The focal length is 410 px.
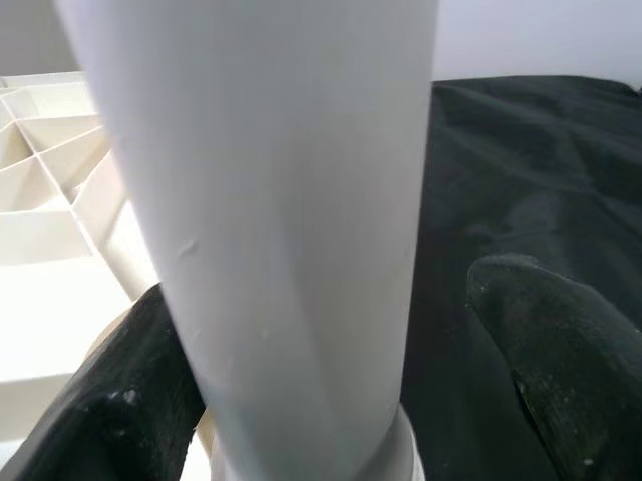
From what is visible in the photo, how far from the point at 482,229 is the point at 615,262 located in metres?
0.09

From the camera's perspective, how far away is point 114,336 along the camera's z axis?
6.5 centimetres

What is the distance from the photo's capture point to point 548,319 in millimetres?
70

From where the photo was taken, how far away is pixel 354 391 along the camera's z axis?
66 mm

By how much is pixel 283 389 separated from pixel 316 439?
0.01 metres

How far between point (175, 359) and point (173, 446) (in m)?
0.01

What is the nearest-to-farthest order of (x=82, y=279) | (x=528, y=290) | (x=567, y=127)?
1. (x=528, y=290)
2. (x=82, y=279)
3. (x=567, y=127)

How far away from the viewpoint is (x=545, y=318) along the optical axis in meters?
0.07

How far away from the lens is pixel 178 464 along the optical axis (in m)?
0.06

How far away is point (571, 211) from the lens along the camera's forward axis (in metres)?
0.32

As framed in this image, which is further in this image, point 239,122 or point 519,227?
point 519,227

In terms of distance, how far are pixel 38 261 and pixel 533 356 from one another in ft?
1.01

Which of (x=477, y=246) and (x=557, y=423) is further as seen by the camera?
(x=477, y=246)

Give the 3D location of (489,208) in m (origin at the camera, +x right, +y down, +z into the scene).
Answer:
(0.133, -0.021, 0.321)

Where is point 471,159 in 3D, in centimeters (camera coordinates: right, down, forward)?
(13.8, -6.9, 37.1)

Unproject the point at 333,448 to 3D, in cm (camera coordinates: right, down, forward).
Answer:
(0.2, 3.7, 6.9)

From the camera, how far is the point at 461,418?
0.587 ft

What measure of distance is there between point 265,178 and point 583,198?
1.168 feet

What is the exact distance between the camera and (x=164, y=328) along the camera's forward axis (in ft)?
0.21

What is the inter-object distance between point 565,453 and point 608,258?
0.883 ft

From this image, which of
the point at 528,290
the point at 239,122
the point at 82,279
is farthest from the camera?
the point at 82,279

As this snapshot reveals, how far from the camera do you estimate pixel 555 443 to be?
2.54 inches

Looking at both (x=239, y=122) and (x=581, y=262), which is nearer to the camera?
(x=239, y=122)
